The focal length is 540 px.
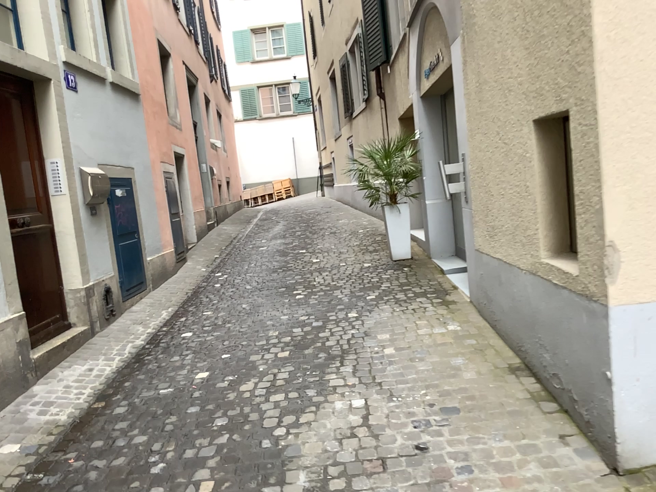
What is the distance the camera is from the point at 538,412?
282 centimetres

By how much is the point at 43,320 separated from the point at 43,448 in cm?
157

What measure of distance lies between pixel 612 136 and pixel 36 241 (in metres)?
4.07

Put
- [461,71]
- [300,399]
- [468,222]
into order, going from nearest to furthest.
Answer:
1. [300,399]
2. [461,71]
3. [468,222]

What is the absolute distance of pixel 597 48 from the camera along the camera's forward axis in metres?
2.07

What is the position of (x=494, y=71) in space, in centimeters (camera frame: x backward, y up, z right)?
(-334, 107, 106)

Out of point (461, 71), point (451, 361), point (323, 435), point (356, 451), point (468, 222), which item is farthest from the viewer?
point (468, 222)

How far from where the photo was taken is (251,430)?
9.71ft

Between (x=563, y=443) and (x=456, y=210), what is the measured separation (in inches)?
101

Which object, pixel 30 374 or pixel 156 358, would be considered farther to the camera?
pixel 156 358

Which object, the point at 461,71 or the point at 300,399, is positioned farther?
the point at 461,71

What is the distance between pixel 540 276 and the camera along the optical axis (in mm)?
2848

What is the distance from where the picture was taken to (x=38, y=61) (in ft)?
14.2

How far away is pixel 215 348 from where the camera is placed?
432 centimetres

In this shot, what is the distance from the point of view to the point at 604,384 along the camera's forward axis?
2.31 meters

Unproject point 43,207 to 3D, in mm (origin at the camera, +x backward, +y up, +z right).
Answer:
(-4461, 317, -2286)

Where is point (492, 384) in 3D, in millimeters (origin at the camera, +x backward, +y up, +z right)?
(-3180, -808, 992)

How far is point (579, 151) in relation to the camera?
228 centimetres

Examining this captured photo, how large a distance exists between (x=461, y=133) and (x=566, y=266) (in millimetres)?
2018

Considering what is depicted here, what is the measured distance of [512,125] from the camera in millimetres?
3104

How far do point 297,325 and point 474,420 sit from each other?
2.10 m

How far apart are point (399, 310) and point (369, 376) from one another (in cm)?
135

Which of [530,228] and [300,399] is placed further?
[300,399]
